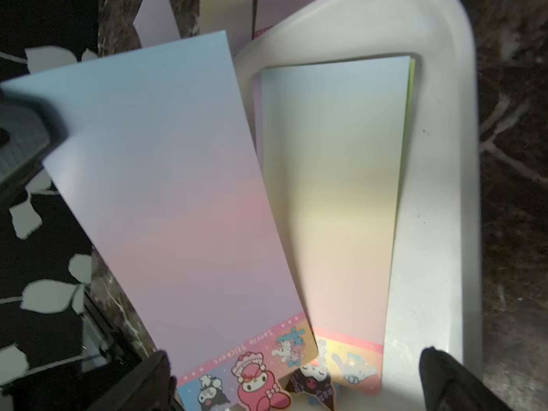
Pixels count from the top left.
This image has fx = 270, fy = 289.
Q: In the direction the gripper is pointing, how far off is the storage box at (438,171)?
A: about 3.5 inches
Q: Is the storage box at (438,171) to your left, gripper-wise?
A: no
